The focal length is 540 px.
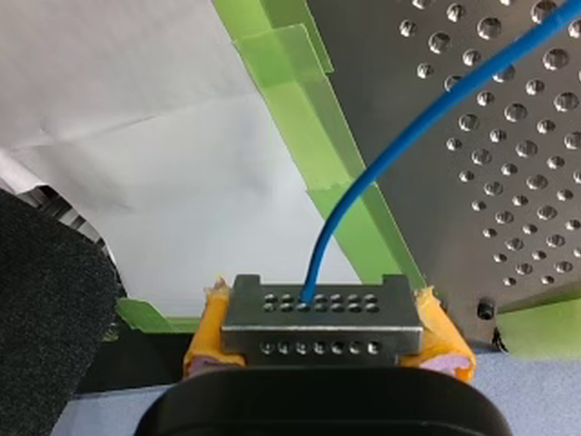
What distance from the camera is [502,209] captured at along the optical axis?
0.27 m

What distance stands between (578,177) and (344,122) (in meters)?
0.11

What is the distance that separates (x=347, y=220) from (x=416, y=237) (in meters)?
0.04

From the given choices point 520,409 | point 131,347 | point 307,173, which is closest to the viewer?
point 307,173

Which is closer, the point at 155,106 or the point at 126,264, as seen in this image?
the point at 155,106

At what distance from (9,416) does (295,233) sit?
0.890 ft

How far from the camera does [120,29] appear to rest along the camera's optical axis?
0.954 feet

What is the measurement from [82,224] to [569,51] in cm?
43.5

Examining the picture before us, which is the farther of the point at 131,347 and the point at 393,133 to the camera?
the point at 131,347

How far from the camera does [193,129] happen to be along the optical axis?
322 millimetres

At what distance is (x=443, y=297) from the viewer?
34.3 cm

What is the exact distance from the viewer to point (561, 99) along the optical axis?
8.86 inches

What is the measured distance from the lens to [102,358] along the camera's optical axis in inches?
24.35

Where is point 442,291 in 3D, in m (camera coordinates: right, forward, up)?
(0.095, 0.339, -0.046)

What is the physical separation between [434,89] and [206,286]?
0.27 meters

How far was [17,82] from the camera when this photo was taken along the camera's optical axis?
1.218ft

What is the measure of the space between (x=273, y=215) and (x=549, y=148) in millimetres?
166

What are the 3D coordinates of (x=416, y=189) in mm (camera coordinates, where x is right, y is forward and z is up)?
(67, 286, 15)

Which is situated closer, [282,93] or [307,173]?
[282,93]

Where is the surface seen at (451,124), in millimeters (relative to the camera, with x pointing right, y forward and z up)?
(74, 250, 43)

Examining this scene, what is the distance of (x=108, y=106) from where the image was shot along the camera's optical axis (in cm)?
34.6

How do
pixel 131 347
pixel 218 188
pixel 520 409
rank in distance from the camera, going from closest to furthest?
pixel 218 188, pixel 520 409, pixel 131 347

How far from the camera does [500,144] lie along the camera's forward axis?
0.813 ft
